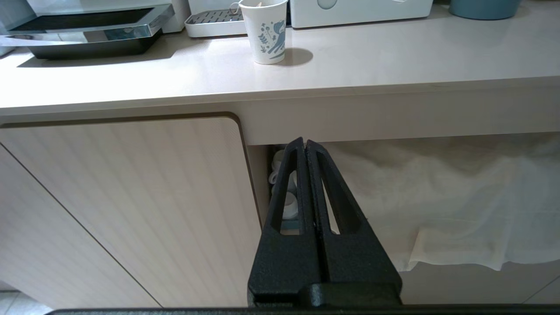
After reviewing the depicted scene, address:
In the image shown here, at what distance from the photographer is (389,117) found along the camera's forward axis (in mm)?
436

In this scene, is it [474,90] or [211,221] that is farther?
[211,221]

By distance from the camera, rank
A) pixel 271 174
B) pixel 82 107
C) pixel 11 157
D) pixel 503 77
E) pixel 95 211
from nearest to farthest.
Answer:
pixel 503 77 → pixel 82 107 → pixel 11 157 → pixel 95 211 → pixel 271 174

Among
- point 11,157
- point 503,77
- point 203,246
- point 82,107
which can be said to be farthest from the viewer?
point 203,246

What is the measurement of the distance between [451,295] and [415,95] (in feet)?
2.66

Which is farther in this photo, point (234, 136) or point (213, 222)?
point (213, 222)

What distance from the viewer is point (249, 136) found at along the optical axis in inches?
18.57

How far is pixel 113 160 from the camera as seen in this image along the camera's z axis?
0.50 m

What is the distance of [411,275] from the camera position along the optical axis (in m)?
0.81

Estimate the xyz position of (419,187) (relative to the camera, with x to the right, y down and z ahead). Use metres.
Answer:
(0.337, 0.067, 0.687)

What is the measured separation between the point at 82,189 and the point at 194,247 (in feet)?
0.90

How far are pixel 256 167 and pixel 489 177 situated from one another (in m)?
0.55

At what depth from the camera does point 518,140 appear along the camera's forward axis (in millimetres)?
680

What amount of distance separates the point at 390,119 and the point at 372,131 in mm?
35

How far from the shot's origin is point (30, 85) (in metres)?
0.48

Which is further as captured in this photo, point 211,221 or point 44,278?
point 44,278

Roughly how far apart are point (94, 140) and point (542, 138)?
38.17 inches

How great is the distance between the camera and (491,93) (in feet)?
1.33

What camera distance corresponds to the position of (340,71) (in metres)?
0.43

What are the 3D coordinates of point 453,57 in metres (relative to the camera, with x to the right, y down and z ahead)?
(0.270, -0.160, 0.441)

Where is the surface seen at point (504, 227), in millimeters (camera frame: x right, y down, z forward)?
(545, 165, 689)

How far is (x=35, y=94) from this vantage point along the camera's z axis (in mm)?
456

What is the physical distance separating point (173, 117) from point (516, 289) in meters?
1.09
